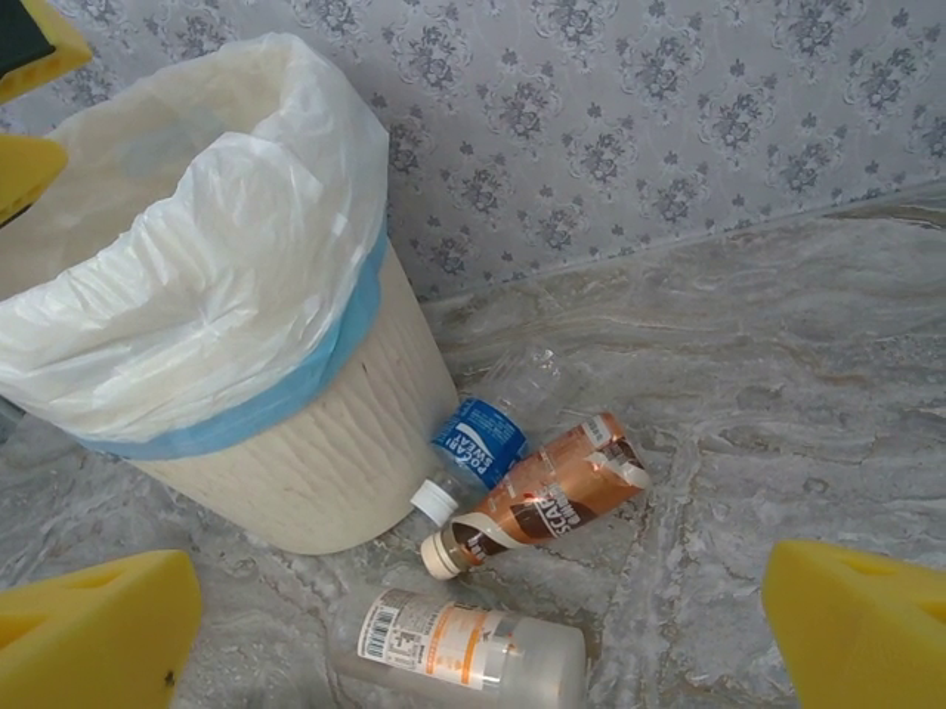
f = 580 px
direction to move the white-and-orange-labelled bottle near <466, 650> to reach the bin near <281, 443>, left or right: left
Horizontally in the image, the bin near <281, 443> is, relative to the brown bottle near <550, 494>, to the left.
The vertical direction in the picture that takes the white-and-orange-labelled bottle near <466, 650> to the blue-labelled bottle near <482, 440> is up.
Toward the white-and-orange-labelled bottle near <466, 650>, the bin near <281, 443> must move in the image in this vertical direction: down.
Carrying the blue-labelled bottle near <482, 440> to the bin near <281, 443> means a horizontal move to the left in the frame.
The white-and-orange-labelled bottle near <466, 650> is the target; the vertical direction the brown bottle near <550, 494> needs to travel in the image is down.
